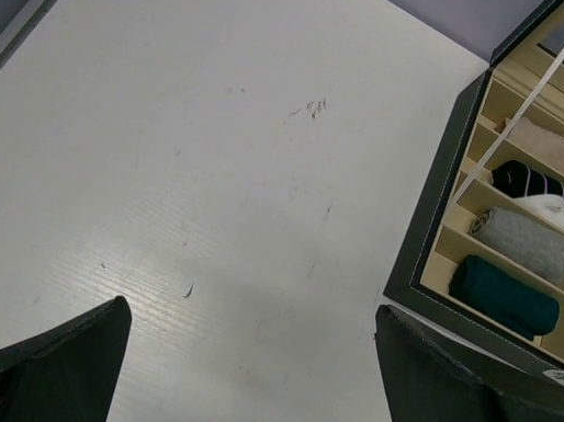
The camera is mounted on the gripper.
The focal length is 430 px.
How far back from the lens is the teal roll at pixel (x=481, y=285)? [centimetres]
Around 36.2 centimetres.
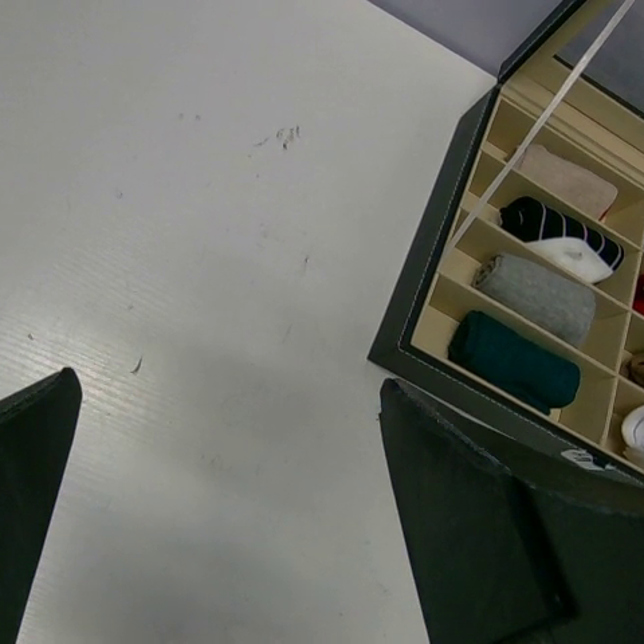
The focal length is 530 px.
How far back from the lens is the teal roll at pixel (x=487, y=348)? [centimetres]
Around 36.9 centimetres.
